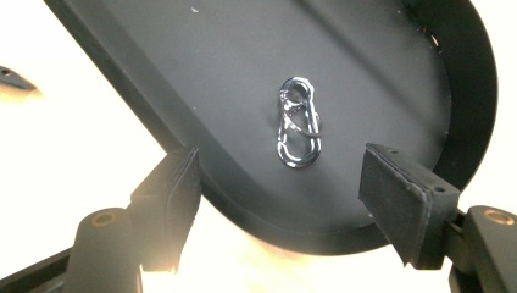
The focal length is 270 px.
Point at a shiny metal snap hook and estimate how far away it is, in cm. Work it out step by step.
Pixel: (296, 90)
Opposite edges: (298, 77), (298, 167)
Apparent size = 167 − 77 = 90 px
True size ≈ 5.1 cm
Distance = focal length × true size ÷ apparent size = 270 × 5.1 ÷ 90 = 15.3 cm
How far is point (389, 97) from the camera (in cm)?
14.9
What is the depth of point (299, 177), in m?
0.150
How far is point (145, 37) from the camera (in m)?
0.156
